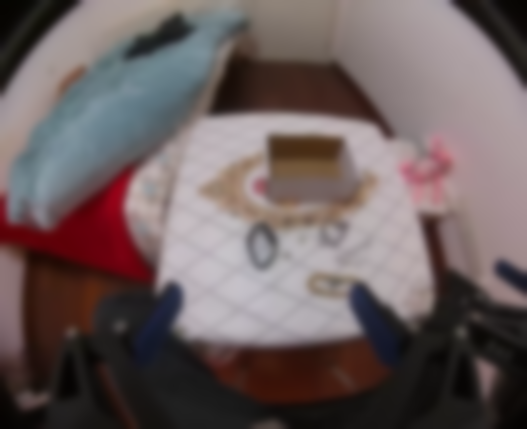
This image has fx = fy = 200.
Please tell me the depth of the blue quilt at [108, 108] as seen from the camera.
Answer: 0.31m.
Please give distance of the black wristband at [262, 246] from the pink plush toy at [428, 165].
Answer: 0.88m.
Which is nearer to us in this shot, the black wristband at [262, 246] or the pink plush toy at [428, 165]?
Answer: The black wristband.
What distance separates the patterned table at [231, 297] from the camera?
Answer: 0.32m.
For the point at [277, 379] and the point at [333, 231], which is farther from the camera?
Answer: The point at [277, 379].
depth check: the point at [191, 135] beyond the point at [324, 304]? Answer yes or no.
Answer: Yes.
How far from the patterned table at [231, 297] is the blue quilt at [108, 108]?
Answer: 0.50m.
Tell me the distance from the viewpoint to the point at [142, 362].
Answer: 0.05m.
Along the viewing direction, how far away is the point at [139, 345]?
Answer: 0.06m.
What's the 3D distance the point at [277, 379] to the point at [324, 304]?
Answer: 0.54m.
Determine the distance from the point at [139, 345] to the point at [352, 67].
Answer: 2.16m.
